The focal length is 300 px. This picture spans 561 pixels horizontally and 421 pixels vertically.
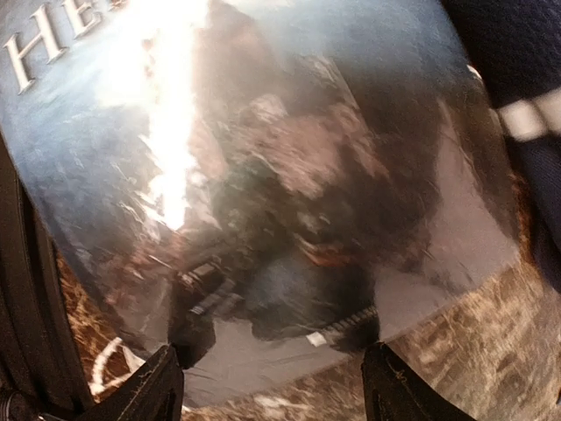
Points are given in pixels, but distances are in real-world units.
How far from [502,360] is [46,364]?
26.3 centimetres

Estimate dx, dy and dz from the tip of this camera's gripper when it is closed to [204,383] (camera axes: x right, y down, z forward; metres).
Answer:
(-0.025, 0.010, 0.001)

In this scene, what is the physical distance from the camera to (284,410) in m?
0.126

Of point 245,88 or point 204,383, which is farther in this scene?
point 204,383

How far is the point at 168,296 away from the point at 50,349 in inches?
4.13

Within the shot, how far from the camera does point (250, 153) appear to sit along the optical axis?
7.6 cm

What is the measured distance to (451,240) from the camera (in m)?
0.087

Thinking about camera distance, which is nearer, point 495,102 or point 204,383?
point 495,102

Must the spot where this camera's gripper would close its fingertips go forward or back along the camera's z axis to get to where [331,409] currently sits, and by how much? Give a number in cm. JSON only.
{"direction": "forward", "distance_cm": 3.3}

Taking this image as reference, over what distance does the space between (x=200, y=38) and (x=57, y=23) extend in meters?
0.050

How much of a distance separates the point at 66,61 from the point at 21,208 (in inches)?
2.99

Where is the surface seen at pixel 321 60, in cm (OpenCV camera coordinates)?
(1.3, -3.9, 7.0)

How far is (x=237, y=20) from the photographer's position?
68 millimetres

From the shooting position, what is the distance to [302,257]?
0.084m

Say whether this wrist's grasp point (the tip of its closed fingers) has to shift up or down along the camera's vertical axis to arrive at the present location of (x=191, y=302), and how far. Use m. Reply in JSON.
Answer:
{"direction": "up", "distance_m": 0.025}

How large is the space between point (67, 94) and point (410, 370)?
0.419 ft

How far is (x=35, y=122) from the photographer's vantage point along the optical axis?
0.071m

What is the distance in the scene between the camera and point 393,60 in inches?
2.74

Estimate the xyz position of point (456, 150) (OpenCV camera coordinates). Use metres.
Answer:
(0.056, -0.018, 0.078)

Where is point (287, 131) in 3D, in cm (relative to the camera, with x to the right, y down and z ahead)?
(0.4, -2.0, 7.5)

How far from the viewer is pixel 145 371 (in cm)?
7.4

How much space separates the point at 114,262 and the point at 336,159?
71 millimetres

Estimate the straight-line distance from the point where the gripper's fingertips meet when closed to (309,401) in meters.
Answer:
0.053

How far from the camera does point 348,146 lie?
0.076 meters
